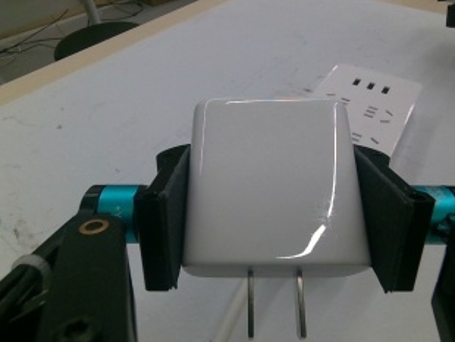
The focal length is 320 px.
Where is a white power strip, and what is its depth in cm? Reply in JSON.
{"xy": [377, 96], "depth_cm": 29.6}
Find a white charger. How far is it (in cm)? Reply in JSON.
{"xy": [276, 215], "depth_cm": 9.1}
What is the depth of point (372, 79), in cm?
31.7
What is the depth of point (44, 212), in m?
0.250
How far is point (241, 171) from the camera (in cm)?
9.8
